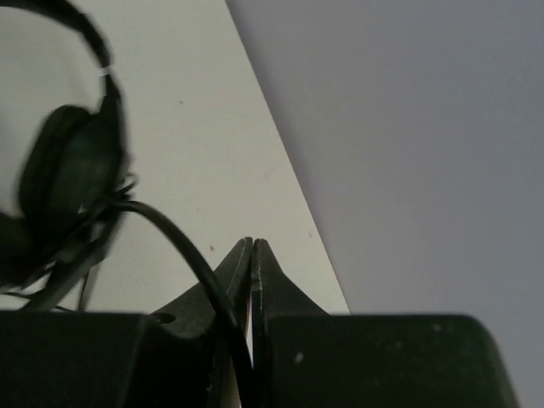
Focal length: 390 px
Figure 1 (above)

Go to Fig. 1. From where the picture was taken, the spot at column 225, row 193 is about 561mm away.
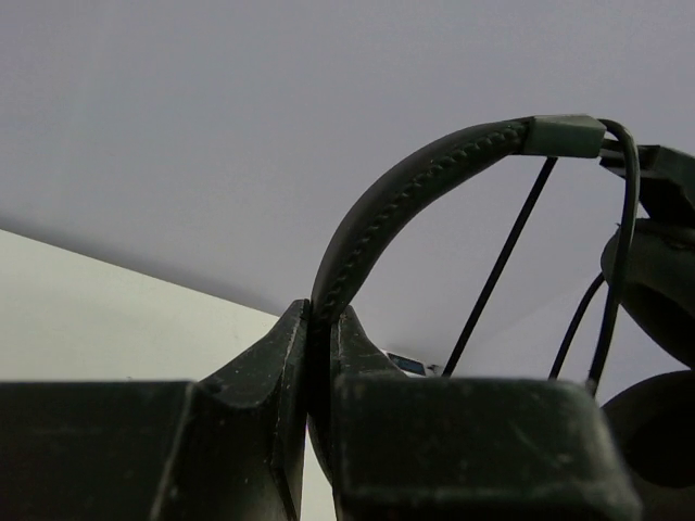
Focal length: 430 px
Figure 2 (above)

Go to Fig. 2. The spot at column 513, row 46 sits 470mm from the camera.
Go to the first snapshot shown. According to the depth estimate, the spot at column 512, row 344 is 544mm from the camera.
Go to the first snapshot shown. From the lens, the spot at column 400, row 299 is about 638mm away.
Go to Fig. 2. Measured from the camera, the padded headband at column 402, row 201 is 114mm away.
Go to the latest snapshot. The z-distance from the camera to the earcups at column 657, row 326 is 171mm.
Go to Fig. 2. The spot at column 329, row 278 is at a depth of 119mm.
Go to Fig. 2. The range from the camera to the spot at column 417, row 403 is 32mm.
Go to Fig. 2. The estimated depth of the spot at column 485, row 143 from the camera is 115mm.
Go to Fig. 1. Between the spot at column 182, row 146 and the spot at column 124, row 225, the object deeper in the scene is the spot at column 182, row 146.
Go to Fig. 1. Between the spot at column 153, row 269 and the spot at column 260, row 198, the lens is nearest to the spot at column 153, row 269.
